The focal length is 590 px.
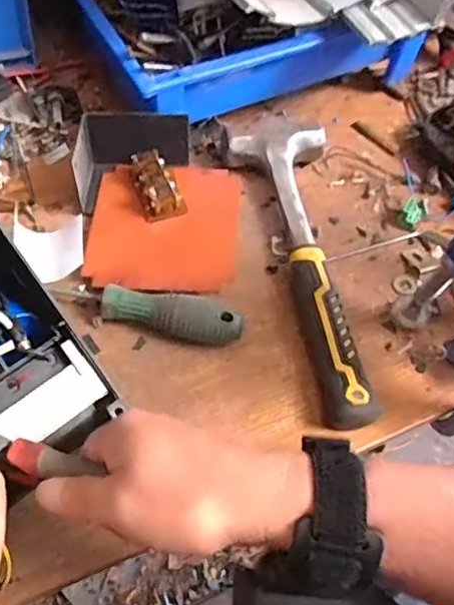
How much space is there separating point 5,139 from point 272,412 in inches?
13.94

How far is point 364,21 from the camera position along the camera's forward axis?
534 mm

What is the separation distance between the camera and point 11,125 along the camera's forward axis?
0.57 m

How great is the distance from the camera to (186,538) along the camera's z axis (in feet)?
0.78

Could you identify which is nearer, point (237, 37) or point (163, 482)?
point (163, 482)

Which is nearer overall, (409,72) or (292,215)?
(292,215)

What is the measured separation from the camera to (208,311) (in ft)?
1.47

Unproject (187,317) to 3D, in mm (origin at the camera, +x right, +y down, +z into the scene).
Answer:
(-31, 13, 449)

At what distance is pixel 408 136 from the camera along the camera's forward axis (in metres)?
0.62

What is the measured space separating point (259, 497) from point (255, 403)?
0.670 ft

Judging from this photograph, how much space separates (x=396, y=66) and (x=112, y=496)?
0.54 m

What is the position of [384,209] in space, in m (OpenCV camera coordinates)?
(0.140, -0.079, 0.568)

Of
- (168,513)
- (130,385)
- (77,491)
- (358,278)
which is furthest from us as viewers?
(358,278)

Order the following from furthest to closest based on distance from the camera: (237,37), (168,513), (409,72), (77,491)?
1. (409,72)
2. (237,37)
3. (77,491)
4. (168,513)

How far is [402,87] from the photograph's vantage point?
0.66 meters

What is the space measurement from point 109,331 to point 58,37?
0.38 meters

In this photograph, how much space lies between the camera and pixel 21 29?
597 millimetres

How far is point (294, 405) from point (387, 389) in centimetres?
7.4

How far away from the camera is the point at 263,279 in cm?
50.6

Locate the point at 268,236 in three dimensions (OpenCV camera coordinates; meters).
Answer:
(0.034, -0.054, 0.534)

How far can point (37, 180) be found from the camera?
1.791 ft

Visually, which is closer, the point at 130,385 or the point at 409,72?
the point at 130,385

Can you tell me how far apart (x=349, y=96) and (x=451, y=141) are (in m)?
0.12
